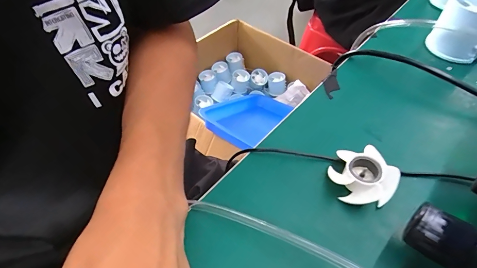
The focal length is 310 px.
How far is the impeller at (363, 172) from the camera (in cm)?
21.7
